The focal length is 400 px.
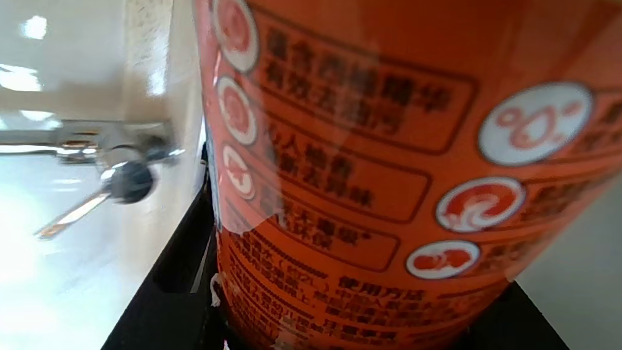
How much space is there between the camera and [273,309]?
64mm

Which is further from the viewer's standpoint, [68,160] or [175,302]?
[68,160]

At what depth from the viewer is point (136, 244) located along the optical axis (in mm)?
538

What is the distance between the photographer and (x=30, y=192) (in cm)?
43.2

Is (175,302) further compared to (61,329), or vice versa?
(61,329)

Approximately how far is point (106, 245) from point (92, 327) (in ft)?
0.505

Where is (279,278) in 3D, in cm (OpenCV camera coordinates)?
(-0.5, 1.6, 5.9)

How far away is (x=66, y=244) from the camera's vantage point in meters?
0.486

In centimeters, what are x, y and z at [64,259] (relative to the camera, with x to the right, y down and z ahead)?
(-32.3, 11.1, 49.3)

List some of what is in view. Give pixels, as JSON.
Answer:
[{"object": "orange detergent bottle", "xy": [377, 171]}]

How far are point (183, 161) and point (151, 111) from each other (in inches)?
3.48

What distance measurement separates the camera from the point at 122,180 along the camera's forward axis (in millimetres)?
336

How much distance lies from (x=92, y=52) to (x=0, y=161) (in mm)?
155

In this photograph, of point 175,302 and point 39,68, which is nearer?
point 175,302

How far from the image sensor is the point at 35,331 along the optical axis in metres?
0.520

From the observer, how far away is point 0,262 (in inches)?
17.70

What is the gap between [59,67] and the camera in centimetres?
38.7

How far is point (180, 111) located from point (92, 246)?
24.5 cm
